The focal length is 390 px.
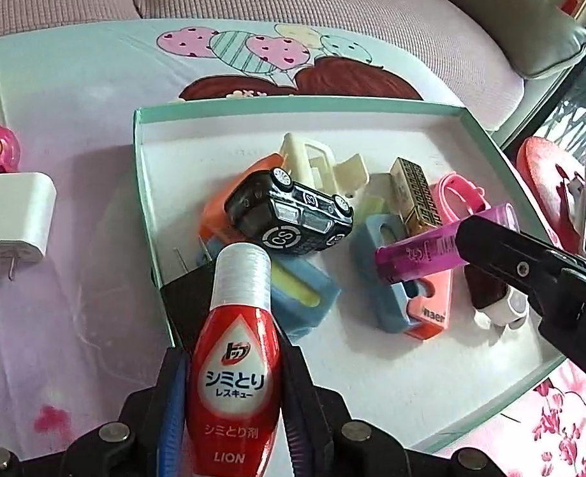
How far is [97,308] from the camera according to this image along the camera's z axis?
0.17 meters

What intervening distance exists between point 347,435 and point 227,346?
0.04 meters

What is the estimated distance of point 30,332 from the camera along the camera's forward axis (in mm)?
155

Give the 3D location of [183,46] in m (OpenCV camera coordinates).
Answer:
(-0.092, -0.175, 0.313)

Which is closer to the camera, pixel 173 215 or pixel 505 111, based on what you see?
pixel 173 215

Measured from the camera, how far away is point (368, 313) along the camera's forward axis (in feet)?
0.73

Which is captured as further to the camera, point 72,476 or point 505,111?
point 505,111

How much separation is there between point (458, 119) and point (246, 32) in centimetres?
22.1

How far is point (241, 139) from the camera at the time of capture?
26.2cm

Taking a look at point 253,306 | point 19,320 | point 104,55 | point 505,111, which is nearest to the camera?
point 253,306

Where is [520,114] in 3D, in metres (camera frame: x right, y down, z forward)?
(0.606, -0.323, 0.866)

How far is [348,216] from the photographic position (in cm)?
21.3

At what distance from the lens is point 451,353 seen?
8.88 inches

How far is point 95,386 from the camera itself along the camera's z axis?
0.506 ft

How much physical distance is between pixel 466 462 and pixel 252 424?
5.9 cm

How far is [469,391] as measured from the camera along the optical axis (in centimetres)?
21.7

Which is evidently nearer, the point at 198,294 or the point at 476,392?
the point at 198,294

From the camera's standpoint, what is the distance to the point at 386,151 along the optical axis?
30.2 centimetres

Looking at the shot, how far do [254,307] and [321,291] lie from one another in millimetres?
85

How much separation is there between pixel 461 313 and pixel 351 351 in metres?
0.09

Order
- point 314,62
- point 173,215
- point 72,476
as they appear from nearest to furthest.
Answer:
point 72,476 < point 173,215 < point 314,62

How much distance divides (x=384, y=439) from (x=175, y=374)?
0.193ft

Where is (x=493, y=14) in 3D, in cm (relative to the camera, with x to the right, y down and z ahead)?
(50.0, -52.8, 73.5)
